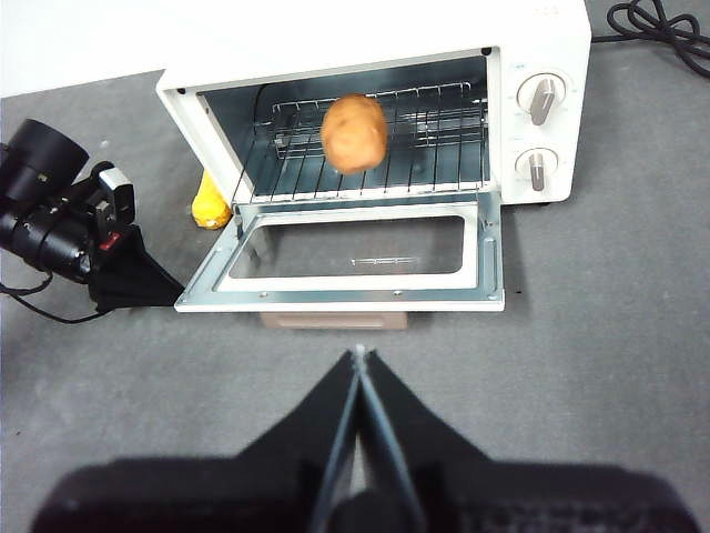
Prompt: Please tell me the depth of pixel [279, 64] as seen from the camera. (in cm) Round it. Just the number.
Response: 41

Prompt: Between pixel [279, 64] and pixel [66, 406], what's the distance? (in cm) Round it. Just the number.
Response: 39

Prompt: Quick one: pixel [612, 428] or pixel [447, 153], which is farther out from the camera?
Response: pixel [447, 153]

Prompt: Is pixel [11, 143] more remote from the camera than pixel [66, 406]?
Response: no

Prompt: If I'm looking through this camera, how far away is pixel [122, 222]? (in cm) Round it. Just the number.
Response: 46

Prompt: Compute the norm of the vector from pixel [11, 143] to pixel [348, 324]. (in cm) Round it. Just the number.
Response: 33

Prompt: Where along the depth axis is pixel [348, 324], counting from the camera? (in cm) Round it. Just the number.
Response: 47

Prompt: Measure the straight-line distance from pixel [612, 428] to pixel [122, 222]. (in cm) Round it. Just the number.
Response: 45

